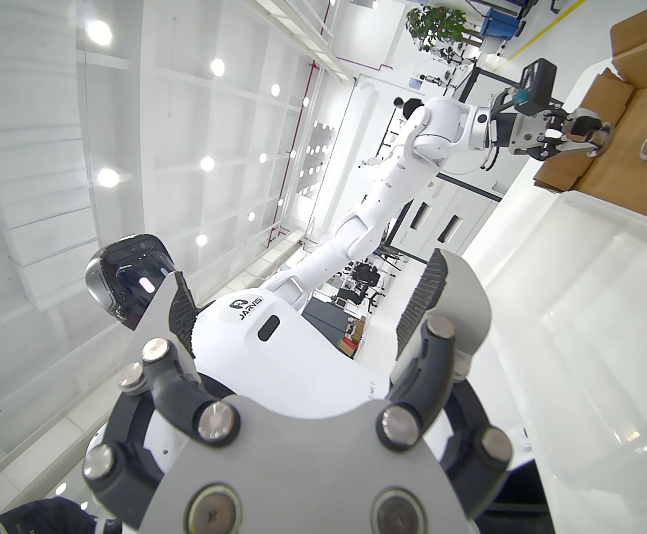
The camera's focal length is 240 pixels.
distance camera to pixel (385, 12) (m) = 4.98
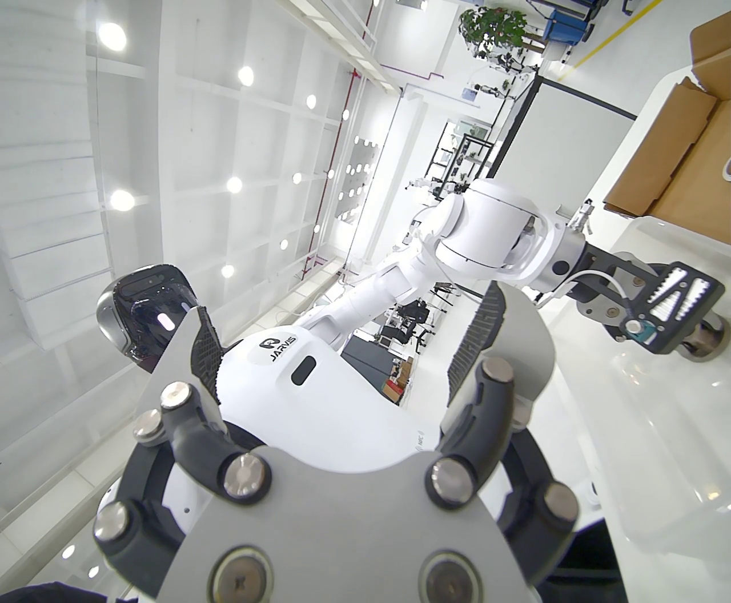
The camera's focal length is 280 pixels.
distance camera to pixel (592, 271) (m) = 0.25
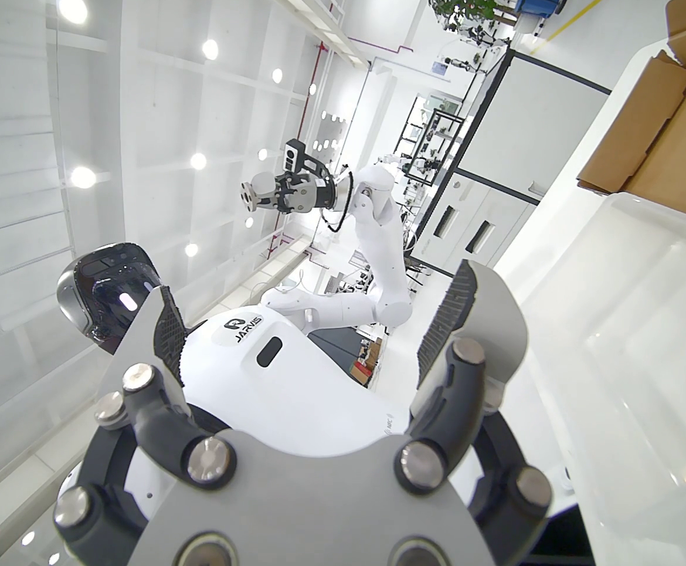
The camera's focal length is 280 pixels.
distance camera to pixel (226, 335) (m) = 0.45
